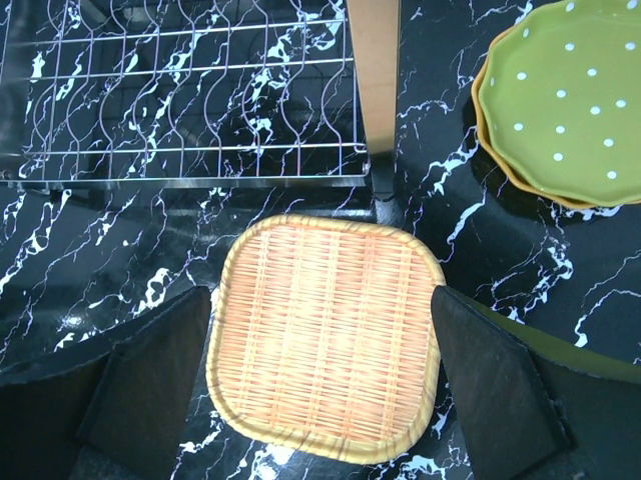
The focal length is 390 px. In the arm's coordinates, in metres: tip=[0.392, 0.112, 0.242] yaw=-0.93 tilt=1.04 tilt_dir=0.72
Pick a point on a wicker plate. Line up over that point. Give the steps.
Wicker plate: at (324, 357)
Where the gripper would land: (356, 304)
Offset right in the picture ≈ -0.030 m
Offset up in the picture ≈ -0.046 m
Picture right, in the arm's axes = (cos(yaw), sin(yaw)) = (cos(-0.93), sin(-0.93)) = (0.598, -0.802)
Picture up, in the arm's axes = (-sin(yaw), cos(yaw)) = (0.802, 0.598)
Move = offset right · picture right + offset up · picture up = -0.030 · (0.598, -0.802) + (-0.046) · (0.802, 0.598) = (-0.055, -0.003) m
Goal = tip + move = (0.392, 0.112) + (-0.055, -0.003) = (0.337, 0.109) m
Length of the move = √((-0.055)² + (-0.003)²) = 0.055 m
Lined up before the move (within 0.02 m)? 0.055 ≥ 0.02, so no
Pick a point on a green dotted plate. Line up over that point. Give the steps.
Green dotted plate: at (559, 94)
Where the gripper would land: (356, 304)
Offset right in the picture ≈ 0.186 m
Offset up in the picture ≈ 0.181 m
Picture right, in the arm's axes = (cos(yaw), sin(yaw)) = (cos(-0.93), sin(-0.93)) = (0.598, -0.802)
Picture up, in the arm's axes = (-sin(yaw), cos(yaw)) = (0.802, 0.598)
Move = offset right · picture right + offset up · picture up = 0.186 · (0.598, -0.802) + 0.181 · (0.802, 0.598) = (0.256, -0.041) m
Goal = tip + move = (0.392, 0.112) + (0.256, -0.041) = (0.648, 0.071) m
Length of the move = √(0.256² + (-0.041)²) = 0.259 m
Lined up before the move (within 0.02 m)? 0.259 ≥ 0.02, so no
